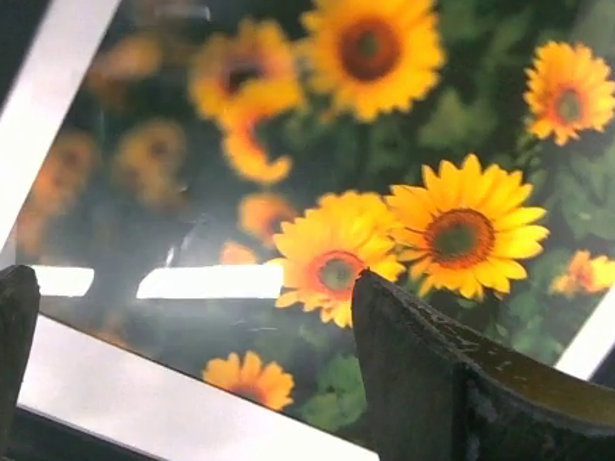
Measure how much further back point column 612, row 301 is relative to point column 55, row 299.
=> About 4.9 cm.
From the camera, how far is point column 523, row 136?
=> About 27.6 cm.
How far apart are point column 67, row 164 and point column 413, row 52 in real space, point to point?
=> About 15.2 cm.
